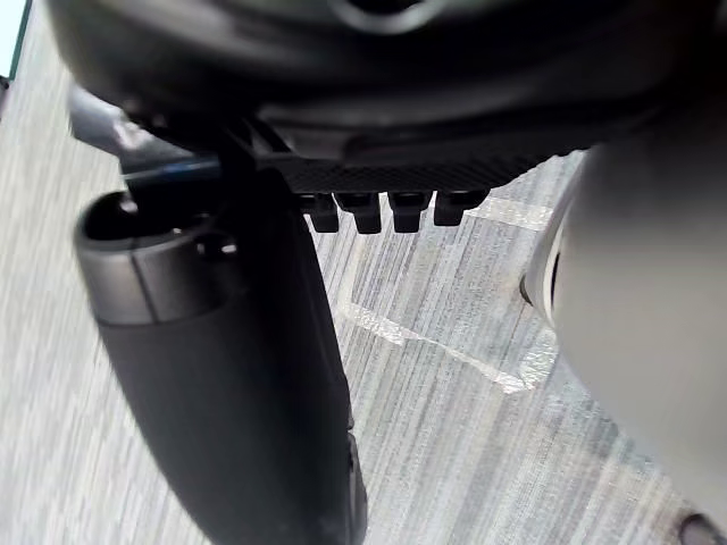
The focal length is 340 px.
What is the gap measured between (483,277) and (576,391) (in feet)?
0.705

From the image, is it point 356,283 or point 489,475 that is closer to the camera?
point 489,475

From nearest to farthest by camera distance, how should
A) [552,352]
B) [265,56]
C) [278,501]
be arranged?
[265,56] → [278,501] → [552,352]

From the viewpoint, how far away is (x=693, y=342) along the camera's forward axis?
114 mm

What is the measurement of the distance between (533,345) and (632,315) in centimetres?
43.1

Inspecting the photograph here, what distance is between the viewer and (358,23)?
0.037 metres

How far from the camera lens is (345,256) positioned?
732 millimetres

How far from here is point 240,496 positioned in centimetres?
6.3

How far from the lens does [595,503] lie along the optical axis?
1.571ft

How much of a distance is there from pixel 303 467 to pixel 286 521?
1.3 cm

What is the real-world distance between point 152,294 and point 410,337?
2.007ft

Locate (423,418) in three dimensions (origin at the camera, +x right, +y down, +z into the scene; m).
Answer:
(0.094, 0.252, 0.610)

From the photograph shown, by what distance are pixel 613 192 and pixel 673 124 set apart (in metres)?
0.041

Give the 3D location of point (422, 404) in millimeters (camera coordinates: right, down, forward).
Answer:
(93, 229, 614)

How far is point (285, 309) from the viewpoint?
0.178ft

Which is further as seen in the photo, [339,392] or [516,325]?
[516,325]

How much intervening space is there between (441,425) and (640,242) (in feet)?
1.775

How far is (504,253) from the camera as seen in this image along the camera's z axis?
1.849ft

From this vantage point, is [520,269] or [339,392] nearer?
[339,392]

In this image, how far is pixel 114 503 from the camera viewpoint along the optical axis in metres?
1.084

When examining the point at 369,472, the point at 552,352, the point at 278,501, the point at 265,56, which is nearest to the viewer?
the point at 265,56

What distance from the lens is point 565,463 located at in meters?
0.500

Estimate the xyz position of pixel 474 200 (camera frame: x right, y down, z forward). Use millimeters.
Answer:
(35, -26, 115)
